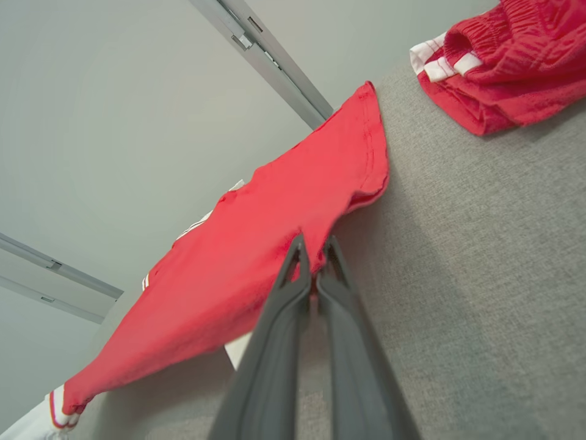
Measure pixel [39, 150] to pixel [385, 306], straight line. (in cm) 91.6
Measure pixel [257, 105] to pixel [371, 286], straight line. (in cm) 59.2
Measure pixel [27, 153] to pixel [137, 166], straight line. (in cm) 26.9
